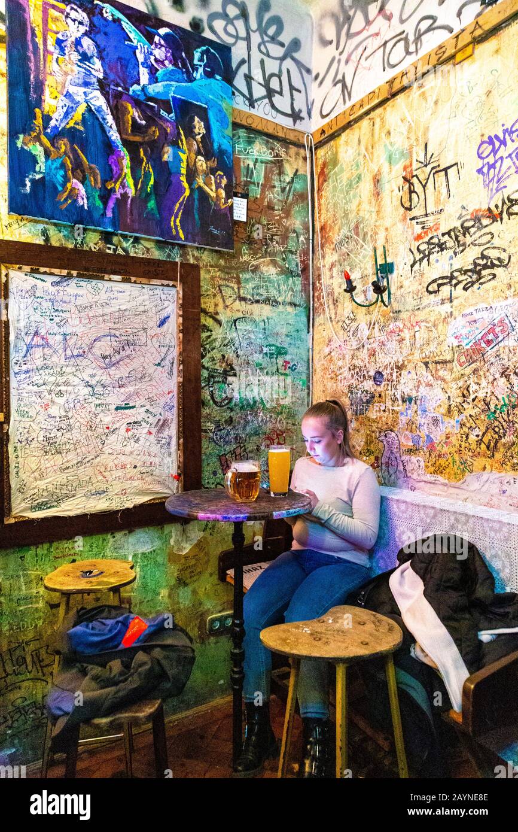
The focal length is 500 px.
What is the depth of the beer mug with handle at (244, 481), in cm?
195.7
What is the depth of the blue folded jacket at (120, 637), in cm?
175.5
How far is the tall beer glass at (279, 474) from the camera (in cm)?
206.6
